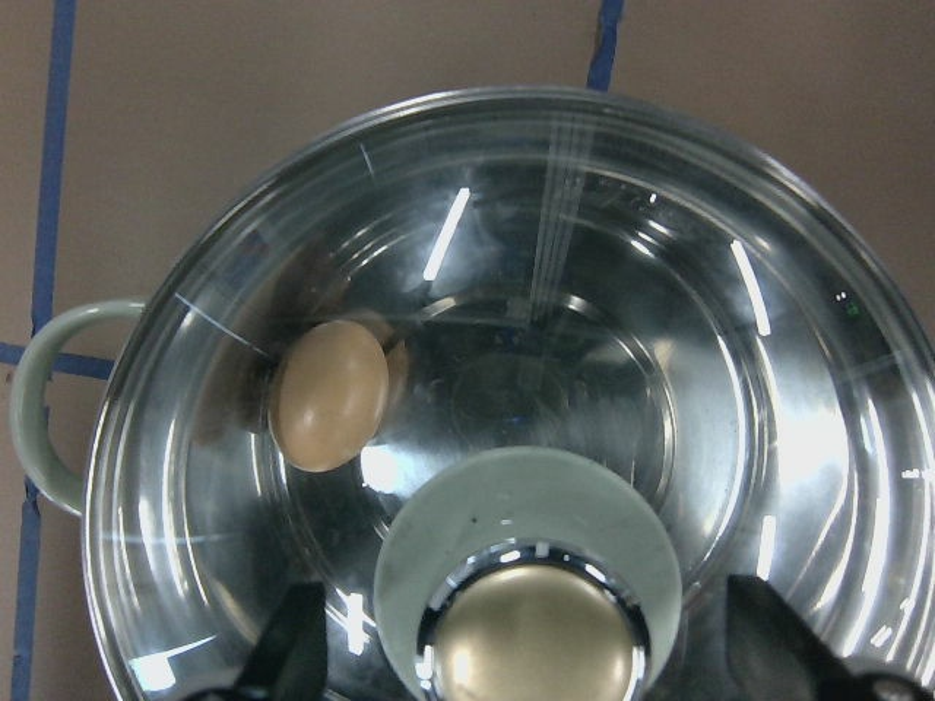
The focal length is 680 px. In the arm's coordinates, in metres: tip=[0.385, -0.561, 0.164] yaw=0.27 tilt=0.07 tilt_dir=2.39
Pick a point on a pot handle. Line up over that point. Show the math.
Pot handle: pixel (44, 466)
Spot straight below the gripper: (520, 595)
Offset right in the image ≈ -0.144 m
Offset up in the image ≈ 0.023 m
Image right, in the arm's axes = (cos(yaw), sin(yaw)) = (cos(0.27), sin(0.27)) = (0.964, 0.267)
Image up, in the arm's axes = (-sin(yaw), cos(yaw)) = (-0.267, 0.964)
Move = offset right × image right + offset up × image up = -0.144 × (0.964, 0.267) + 0.023 × (-0.267, 0.964) = (-0.145, -0.016) m
Goal = tip + move = (0.385, -0.561) + (-0.145, -0.016) = (0.240, -0.577) m
Length of the move = √((-0.145)² + (-0.016)²) = 0.146 m
Lined up before the move (within 0.02 m)? 0.146 ≥ 0.02, so no
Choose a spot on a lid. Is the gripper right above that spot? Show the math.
Lid: pixel (586, 278)
Spot straight below the gripper: (520, 595)
Offset right in the image ≈ 0.032 m
Offset up in the image ≈ 0.079 m
Image right, in the arm's axes = (cos(yaw), sin(yaw)) = (cos(0.27), sin(0.27)) = (0.964, 0.267)
Image up, in the arm's axes = (-sin(yaw), cos(yaw)) = (-0.267, 0.964)
Move = offset right × image right + offset up × image up = 0.032 × (0.964, 0.267) + 0.079 × (-0.267, 0.964) = (0.010, 0.085) m
Goal = tip + move = (0.385, -0.561) + (0.010, 0.085) = (0.395, -0.476) m
Length of the move = √(0.010² + 0.085²) = 0.086 m
Lined up (within 0.02 m)? 0.086 ≥ 0.02, so no
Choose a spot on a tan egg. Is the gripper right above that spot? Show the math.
Tan egg: pixel (332, 376)
Spot straight below the gripper: (520, 595)
Offset right in the image ≈ -0.063 m
Offset up in the image ≈ 0.045 m
Image right, in the arm's axes = (cos(yaw), sin(yaw)) = (cos(0.27), sin(0.27)) = (0.964, 0.267)
Image up, in the arm's axes = (-sin(yaw), cos(yaw)) = (-0.267, 0.964)
Move = offset right × image right + offset up × image up = -0.063 × (0.964, 0.267) + 0.045 × (-0.267, 0.964) = (-0.073, 0.027) m
Goal = tip + move = (0.385, -0.561) + (-0.073, 0.027) = (0.312, -0.534) m
Length of the move = √((-0.073)² + 0.027²) = 0.078 m
Lined up (within 0.02 m)? 0.078 ≥ 0.02, so no
